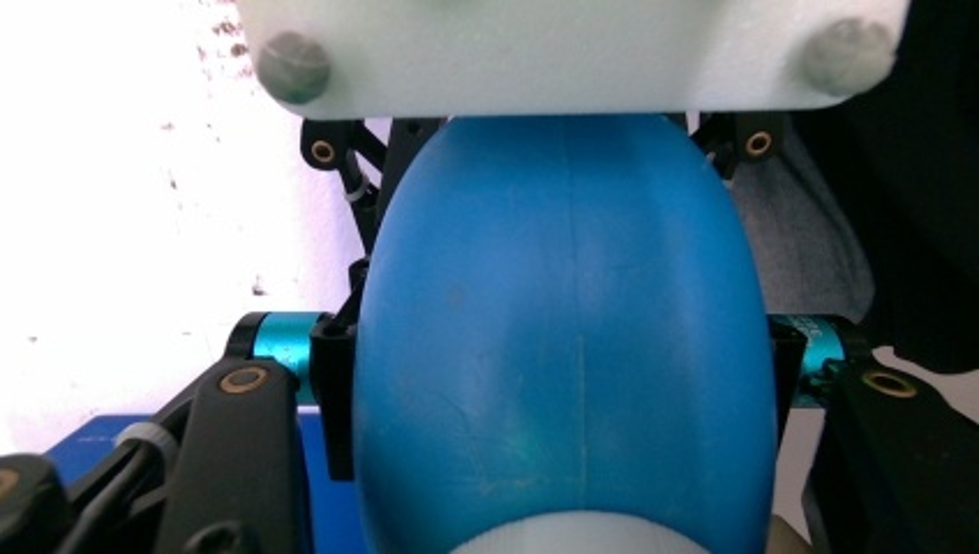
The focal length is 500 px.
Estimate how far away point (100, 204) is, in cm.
28.7
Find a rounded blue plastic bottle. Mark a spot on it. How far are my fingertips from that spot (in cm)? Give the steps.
Where the fingertips would meet: at (532, 310), depth ≈ 11.4 cm
Rounded blue plastic bottle: at (566, 388), depth ≈ 6.1 cm
Forward = object depth - fingertip depth = 6.1 - 11.4 = -5.3 cm
Right of the fingertips ≈ 0.0 cm
Down from the fingertips ≈ 0.6 cm
Total distance = sqrt(forward^2 + right^2 + down^2) = sqrt((-5.3)^2 + 0.0^2 + 0.6^2) = 5.3 cm
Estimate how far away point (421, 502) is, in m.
0.06
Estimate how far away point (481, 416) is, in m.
0.06
